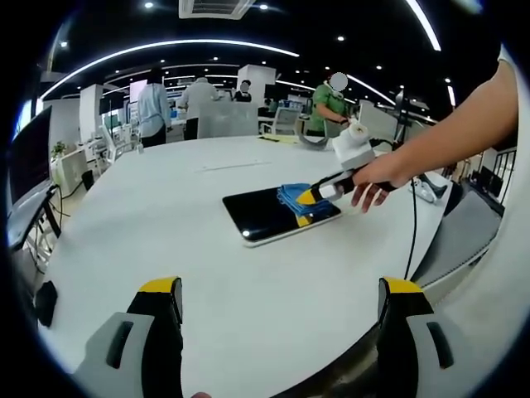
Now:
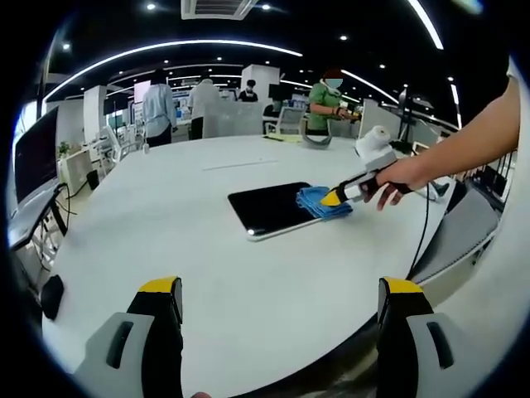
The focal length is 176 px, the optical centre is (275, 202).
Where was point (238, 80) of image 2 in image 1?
[234, 80]
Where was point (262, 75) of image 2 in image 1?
[258, 75]
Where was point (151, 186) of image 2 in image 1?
[146, 187]
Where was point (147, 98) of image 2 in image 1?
[142, 97]
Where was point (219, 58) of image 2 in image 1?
[216, 58]
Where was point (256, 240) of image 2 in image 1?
[252, 246]
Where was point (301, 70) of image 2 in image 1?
[297, 71]
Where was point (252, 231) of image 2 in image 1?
[247, 235]
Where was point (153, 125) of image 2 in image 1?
[148, 125]
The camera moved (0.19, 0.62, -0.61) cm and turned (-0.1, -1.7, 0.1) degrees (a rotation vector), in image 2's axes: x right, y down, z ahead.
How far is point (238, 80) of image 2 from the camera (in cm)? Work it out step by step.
In image 1: (234, 80)
Lens distortion: too large to triangulate
Depth by eye ≈ 524.1 cm
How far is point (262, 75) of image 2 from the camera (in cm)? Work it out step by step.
In image 1: (258, 75)
Lens distortion: too large to triangulate
Depth by eye ≈ 491.2 cm
